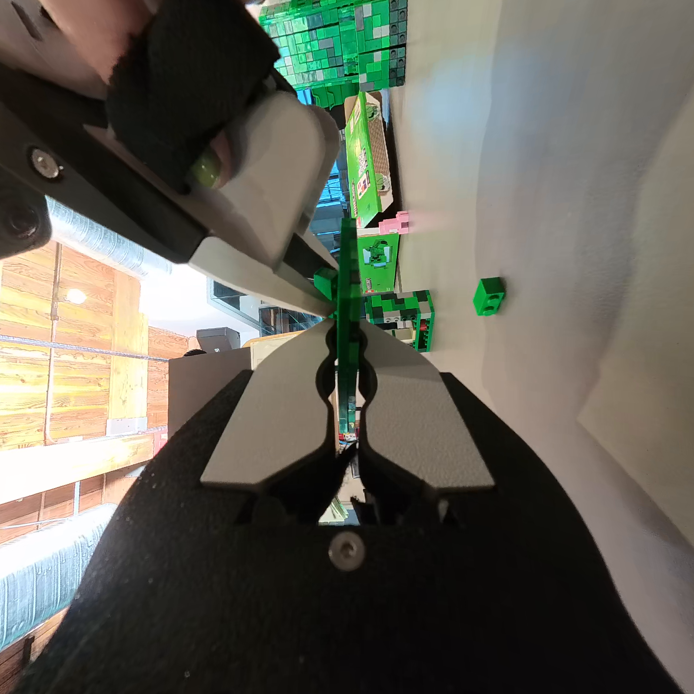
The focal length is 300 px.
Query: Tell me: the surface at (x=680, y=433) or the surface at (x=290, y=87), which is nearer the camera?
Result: The surface at (x=680, y=433)
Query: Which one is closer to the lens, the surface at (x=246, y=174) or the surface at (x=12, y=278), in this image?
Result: The surface at (x=246, y=174)
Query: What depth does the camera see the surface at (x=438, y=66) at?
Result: 7.8 inches
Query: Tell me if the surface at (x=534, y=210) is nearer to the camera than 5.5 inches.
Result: Yes
